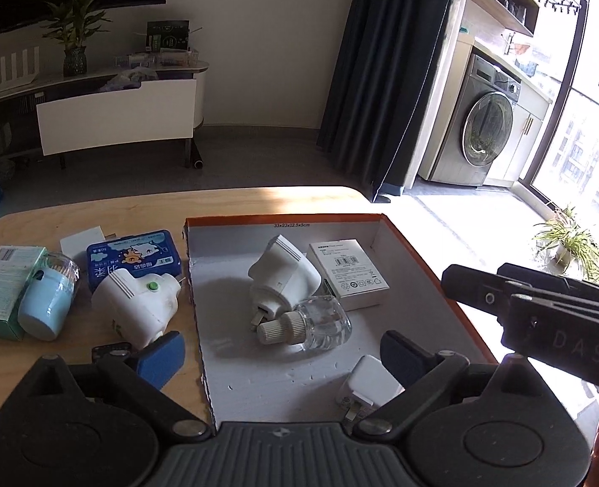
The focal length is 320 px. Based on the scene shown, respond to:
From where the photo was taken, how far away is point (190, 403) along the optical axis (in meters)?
0.20

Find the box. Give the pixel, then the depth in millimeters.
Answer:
(404, 283), 327 millimeters

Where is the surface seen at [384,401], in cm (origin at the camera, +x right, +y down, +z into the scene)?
(6.1, 11.0, 19.7)

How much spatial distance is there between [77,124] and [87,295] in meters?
0.94

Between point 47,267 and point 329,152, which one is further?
point 329,152

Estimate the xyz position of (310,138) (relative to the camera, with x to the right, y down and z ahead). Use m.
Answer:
(0.065, -0.592, 1.711)

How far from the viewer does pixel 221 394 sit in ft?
0.67

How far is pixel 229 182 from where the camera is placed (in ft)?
4.01

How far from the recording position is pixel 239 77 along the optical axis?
1370 millimetres

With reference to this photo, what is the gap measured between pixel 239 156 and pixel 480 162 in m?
1.43

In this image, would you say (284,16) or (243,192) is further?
(284,16)

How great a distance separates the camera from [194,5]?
1.05 m

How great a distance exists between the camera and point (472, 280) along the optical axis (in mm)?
132

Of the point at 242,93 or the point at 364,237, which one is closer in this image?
the point at 364,237

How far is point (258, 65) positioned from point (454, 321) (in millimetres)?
1486

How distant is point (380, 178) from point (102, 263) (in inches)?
45.56

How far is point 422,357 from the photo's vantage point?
10.1cm

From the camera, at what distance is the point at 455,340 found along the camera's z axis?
0.26 metres
